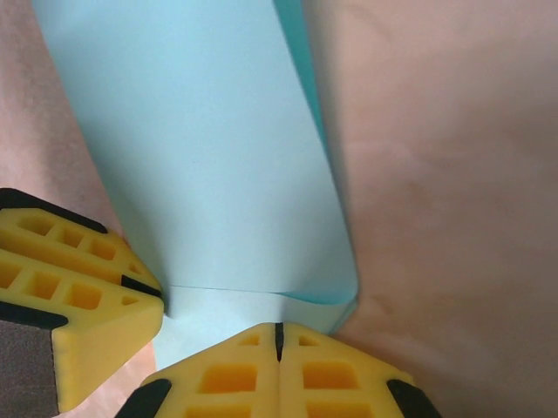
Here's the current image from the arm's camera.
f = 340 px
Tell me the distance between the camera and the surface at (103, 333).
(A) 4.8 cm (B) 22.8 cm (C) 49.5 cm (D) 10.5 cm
(D) 10.5 cm

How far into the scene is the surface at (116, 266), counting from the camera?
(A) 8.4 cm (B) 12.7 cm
(B) 12.7 cm

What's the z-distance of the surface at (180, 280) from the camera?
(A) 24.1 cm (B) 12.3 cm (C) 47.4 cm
(B) 12.3 cm

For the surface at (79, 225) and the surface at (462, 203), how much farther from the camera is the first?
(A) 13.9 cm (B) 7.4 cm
(B) 7.4 cm

